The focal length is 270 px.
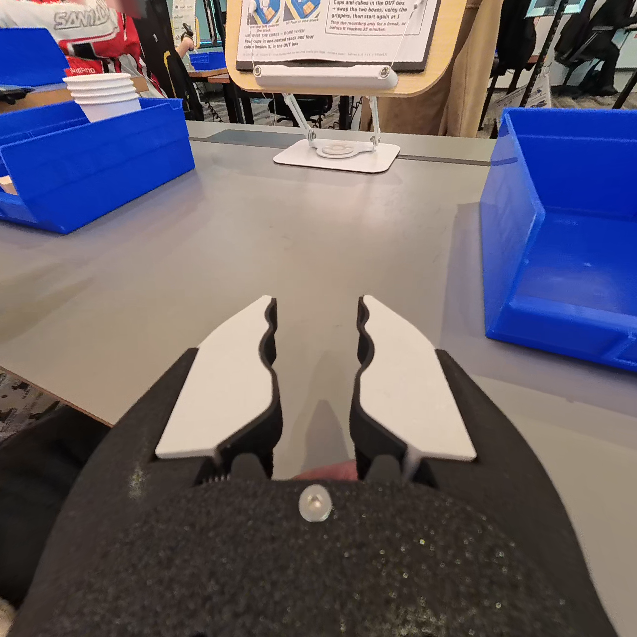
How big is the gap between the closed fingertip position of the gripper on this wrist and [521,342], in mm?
161

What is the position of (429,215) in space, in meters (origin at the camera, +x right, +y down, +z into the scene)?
(0.147, -0.136, 0.354)

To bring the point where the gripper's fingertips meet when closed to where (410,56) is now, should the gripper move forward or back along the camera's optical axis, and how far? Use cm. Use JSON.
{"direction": "forward", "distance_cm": 20.3}

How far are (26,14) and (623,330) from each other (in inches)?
53.05

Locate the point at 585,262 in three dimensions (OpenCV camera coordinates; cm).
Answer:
(26.8, -5.6, 26.8)

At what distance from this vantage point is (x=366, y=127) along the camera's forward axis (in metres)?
1.523

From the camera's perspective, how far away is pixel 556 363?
0.194 m

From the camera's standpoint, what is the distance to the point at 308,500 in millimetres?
51

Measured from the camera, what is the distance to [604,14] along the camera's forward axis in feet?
11.459

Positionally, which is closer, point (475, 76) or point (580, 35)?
point (475, 76)

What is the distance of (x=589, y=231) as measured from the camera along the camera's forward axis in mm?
307

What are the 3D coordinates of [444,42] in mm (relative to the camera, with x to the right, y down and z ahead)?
(158, -347, 336)

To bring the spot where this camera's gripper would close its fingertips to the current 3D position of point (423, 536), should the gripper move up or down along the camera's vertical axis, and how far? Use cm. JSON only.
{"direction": "down", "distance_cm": 4.6}

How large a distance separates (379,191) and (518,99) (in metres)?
2.139

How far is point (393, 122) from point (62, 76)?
1.414m

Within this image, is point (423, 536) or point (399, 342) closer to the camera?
point (423, 536)

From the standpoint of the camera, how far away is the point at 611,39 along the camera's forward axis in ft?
11.830

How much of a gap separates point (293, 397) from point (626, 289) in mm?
310

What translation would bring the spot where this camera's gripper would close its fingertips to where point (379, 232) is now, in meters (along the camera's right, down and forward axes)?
(0.076, -0.097, 0.185)

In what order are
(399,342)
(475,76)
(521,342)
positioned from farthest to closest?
(475,76), (521,342), (399,342)

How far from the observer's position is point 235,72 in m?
0.429

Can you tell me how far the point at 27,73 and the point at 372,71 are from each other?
35.90 inches

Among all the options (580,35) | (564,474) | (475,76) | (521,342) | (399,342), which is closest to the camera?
(399,342)

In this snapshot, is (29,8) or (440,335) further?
(29,8)

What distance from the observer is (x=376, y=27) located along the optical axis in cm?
35.1

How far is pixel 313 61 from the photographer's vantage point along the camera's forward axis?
15.09 inches

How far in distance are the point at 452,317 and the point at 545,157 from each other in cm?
26.7
